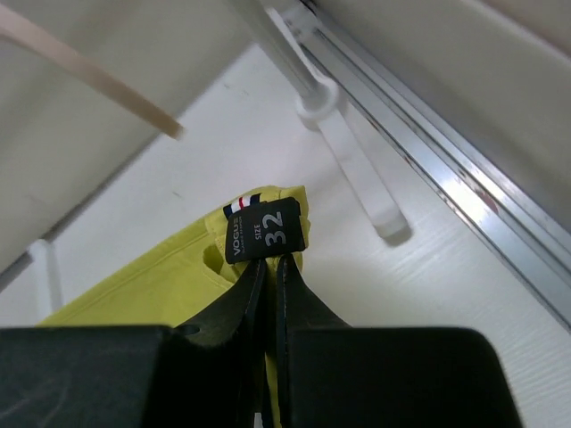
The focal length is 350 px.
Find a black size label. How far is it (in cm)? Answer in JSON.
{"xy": [266, 230], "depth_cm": 12.5}
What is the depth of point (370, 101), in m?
0.417
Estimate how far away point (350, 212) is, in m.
0.375
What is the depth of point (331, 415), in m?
0.029
